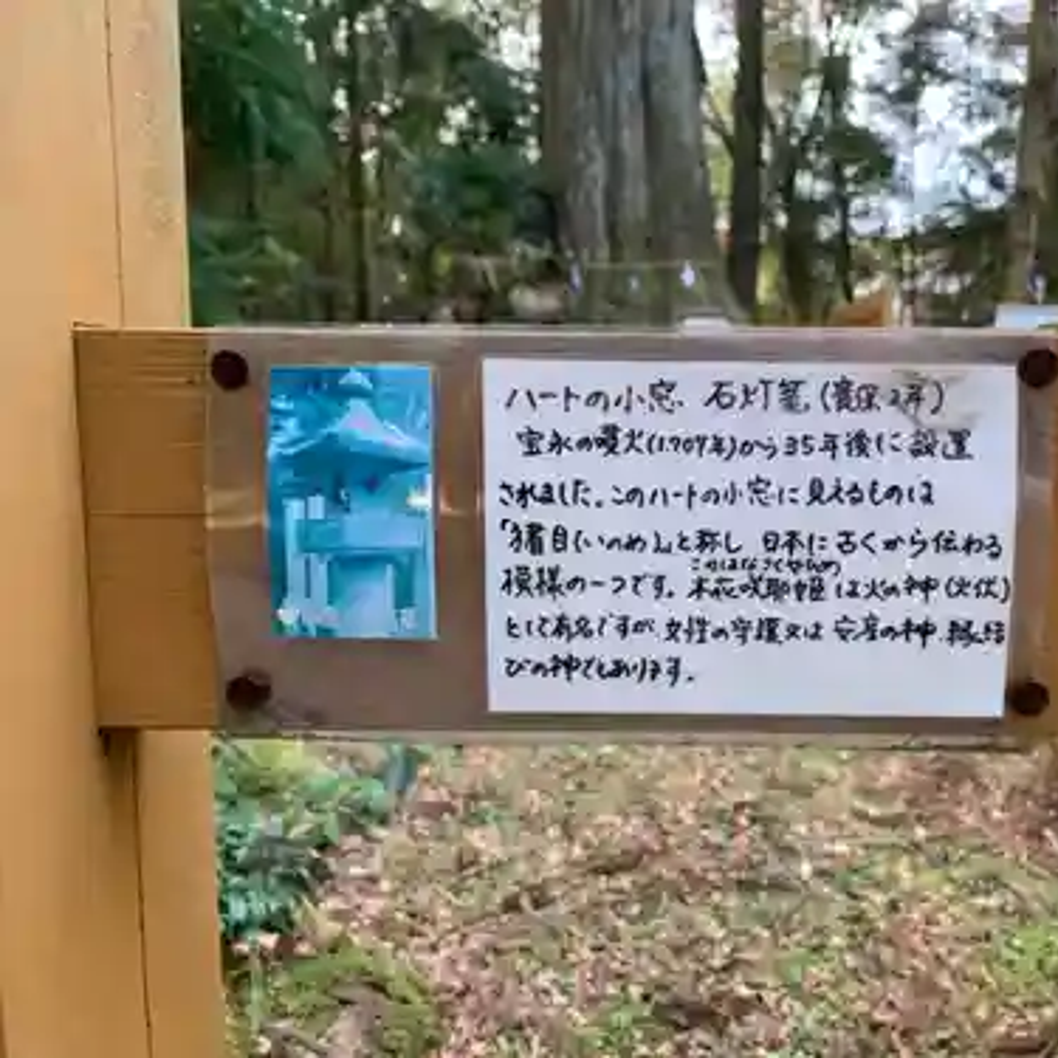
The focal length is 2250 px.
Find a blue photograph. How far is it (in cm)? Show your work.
Position in the image: (351, 500)
Edge pixels: (348, 365), (354, 639)
Size in the image = sqrt((354 - 348)^2 + (639 - 365)^2) = 274 px
Actual size: about 10.3 cm
Depth = focal length * actual size / size in the image = 2250 * 10.3 / 274 = 84.6 cm
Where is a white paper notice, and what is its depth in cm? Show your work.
Position in the image: (749, 540)
Edge pixels: (489, 534), (1008, 540)
Size in the image = sqrt((1008 - 489)^2 + (540 - 534)^2) = 519 px
Actual size: about 19.5 cm
Depth = focal length * actual size / size in the image = 2250 * 19.5 / 519 = 84.5 cm
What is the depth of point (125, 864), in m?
0.892
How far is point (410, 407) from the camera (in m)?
0.837
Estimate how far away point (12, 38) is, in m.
0.806
